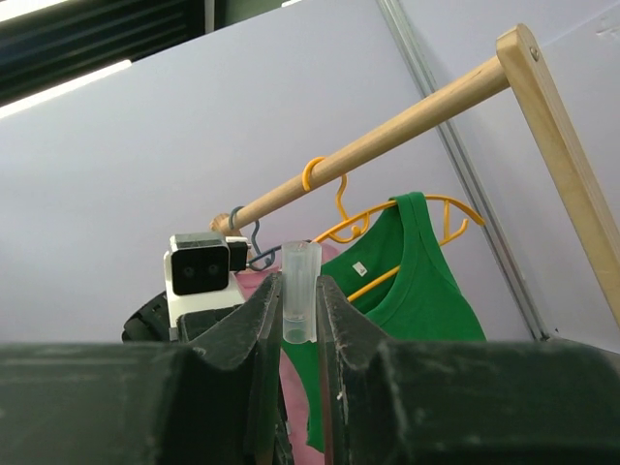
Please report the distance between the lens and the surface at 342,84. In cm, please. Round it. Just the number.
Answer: 82
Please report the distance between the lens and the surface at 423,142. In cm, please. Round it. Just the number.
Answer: 87
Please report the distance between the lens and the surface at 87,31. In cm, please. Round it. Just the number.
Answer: 229
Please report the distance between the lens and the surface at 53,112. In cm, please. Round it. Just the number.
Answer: 69
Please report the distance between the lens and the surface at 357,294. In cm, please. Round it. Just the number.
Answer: 48
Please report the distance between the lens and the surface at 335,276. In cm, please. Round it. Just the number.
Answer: 48
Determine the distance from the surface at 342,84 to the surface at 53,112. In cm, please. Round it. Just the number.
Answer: 57
